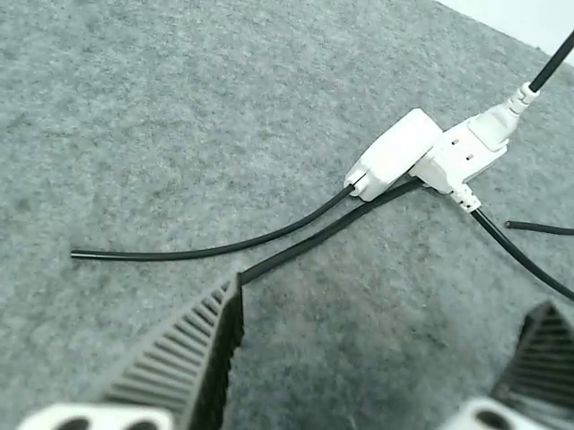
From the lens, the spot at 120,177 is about 18.4 centimeters away.
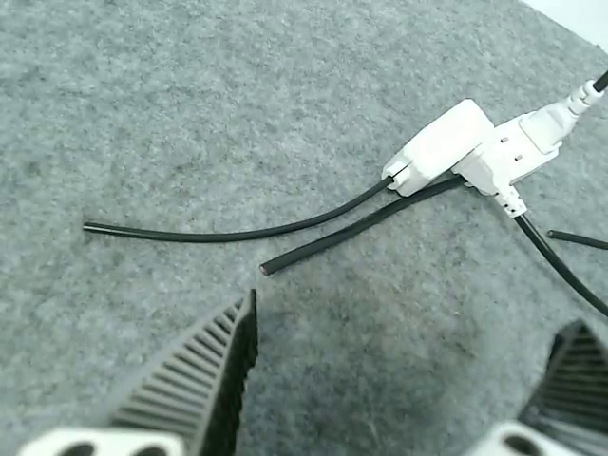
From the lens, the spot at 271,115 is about 20.9 centimeters away.
